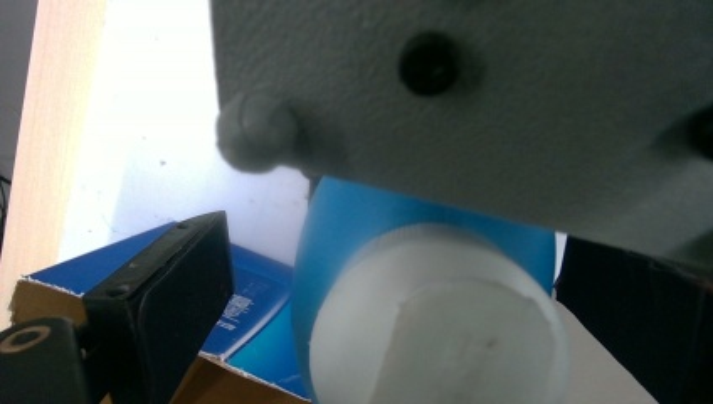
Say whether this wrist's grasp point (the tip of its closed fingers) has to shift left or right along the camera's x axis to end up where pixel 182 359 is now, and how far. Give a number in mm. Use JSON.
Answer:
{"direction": "left", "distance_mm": 45}

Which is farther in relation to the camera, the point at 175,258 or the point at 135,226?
the point at 135,226

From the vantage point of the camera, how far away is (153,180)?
15.11 inches

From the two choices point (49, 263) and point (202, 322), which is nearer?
point (202, 322)

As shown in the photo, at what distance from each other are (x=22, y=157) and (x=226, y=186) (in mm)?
252

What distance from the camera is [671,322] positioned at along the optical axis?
63 mm

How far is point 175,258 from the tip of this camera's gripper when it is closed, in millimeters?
61

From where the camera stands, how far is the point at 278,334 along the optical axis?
26.8cm

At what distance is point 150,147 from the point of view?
376 millimetres

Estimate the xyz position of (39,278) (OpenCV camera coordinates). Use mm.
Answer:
(-206, 49, 235)

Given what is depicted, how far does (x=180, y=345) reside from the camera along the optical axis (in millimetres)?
74

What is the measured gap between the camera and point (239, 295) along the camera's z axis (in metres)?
0.299

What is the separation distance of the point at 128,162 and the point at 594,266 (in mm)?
425

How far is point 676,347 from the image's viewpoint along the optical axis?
0.063 meters

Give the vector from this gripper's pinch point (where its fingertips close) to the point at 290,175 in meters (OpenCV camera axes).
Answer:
(-0.076, -0.034, 0.252)

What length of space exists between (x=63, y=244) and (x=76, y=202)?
56 mm

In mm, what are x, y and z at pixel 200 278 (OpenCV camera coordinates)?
(-35, 17, 82)

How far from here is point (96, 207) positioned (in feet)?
1.307

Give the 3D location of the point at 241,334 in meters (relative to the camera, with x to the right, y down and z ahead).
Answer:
(-0.081, 0.092, 0.255)

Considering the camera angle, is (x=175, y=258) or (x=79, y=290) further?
(x=79, y=290)

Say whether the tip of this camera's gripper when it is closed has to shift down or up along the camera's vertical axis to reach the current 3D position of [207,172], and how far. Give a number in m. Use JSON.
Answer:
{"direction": "up", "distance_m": 0.038}

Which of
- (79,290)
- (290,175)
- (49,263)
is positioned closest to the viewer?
(79,290)

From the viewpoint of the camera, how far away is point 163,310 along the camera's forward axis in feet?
0.222

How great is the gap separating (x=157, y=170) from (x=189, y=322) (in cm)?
35.5

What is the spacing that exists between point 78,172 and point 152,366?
1.402 feet

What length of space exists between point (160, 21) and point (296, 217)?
0.231 metres

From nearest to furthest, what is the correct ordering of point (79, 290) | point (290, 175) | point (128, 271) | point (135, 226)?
1. point (128, 271)
2. point (79, 290)
3. point (290, 175)
4. point (135, 226)
